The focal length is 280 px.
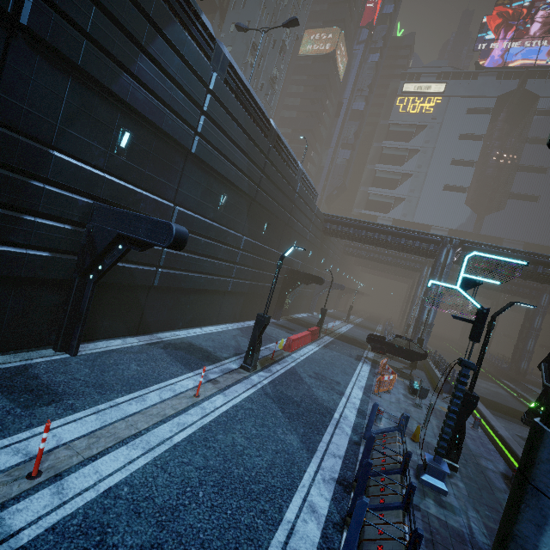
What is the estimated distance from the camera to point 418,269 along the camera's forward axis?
4112cm

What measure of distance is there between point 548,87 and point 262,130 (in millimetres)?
76382

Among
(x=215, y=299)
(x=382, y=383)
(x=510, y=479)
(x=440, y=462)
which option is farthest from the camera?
(x=215, y=299)

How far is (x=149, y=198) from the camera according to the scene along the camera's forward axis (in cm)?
1055

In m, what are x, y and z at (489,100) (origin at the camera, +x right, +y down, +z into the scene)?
(47.61, -38.64, 61.06)

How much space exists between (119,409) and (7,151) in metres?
6.93

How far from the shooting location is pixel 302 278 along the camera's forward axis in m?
24.6

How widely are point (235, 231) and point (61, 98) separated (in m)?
10.4

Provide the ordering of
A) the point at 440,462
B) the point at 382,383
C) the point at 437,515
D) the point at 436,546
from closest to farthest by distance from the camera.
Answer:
the point at 436,546 → the point at 437,515 → the point at 440,462 → the point at 382,383

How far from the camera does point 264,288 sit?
2216 cm

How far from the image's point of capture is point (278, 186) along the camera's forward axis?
774 inches

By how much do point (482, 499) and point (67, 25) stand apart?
55.3 feet

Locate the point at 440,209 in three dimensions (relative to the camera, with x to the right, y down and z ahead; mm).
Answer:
(37804, -15024, 62844)

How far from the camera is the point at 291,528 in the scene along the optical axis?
5.10 m

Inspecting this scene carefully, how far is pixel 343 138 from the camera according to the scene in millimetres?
67875

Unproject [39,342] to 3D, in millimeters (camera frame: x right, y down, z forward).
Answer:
(-7452, 2131, 8688)

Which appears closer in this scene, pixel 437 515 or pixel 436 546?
pixel 436 546

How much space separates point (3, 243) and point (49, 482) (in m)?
6.08

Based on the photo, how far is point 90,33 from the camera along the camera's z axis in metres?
7.55

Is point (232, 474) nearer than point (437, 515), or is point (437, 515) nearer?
point (232, 474)

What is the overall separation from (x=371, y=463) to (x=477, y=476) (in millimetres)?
6018

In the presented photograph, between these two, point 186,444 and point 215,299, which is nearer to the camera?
point 186,444

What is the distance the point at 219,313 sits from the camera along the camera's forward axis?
1762 centimetres
